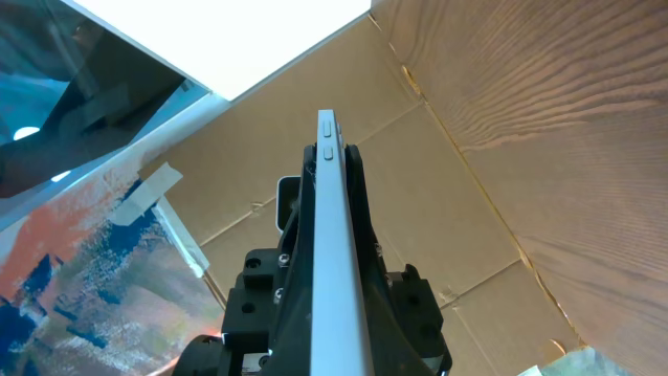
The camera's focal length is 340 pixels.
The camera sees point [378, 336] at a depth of 7.1 centimetres.
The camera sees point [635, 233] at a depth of 34.5 centimetres.
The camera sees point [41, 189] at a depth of 73.0 centimetres.
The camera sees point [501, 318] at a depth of 69.3 centimetres.
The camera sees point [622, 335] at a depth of 50.2 centimetres.
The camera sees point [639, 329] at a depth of 44.9 centimetres.
